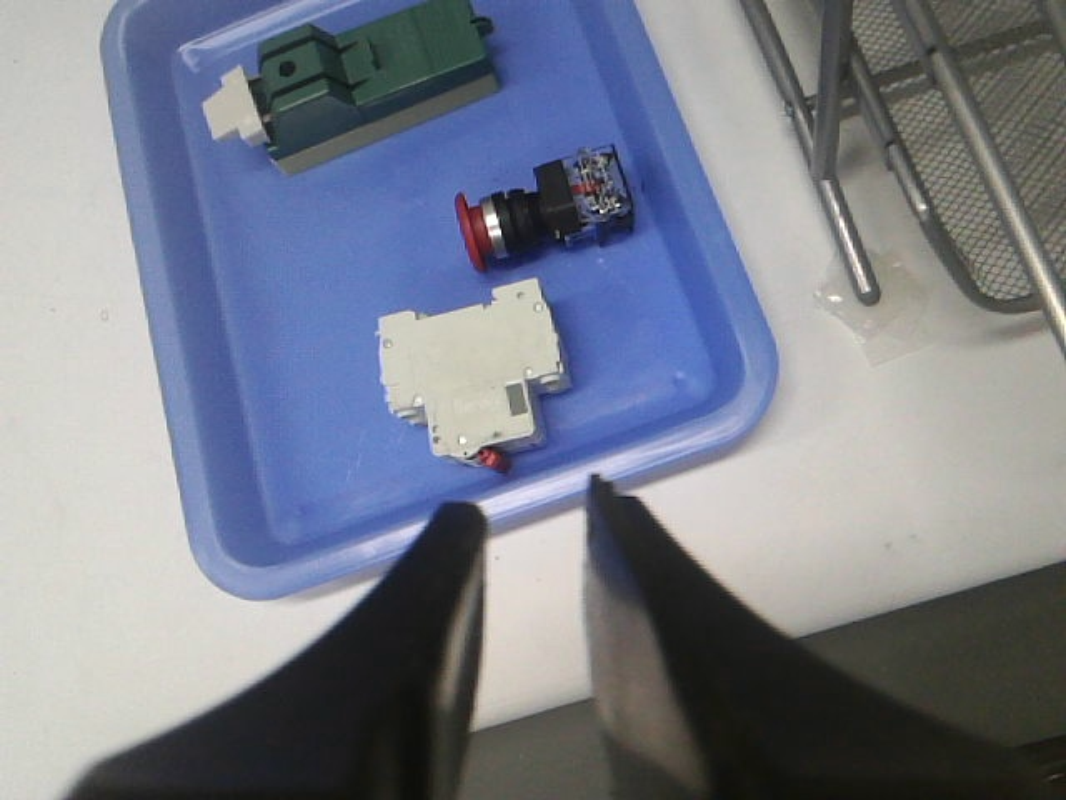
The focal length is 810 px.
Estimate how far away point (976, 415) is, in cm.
34.6
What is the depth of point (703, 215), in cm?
35.4
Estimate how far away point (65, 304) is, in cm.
43.9
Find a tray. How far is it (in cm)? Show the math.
Location: (272, 274)
Opposite edges: (146, 308), (714, 202)
Size in pixels = sqrt((714 - 146)**2 + (308 - 202)**2) = 578 px
Actual size ~ 27.1 cm
Distance = focal length * actual size / size in pixels = 810 * 27.1 / 578 = 38.0 cm
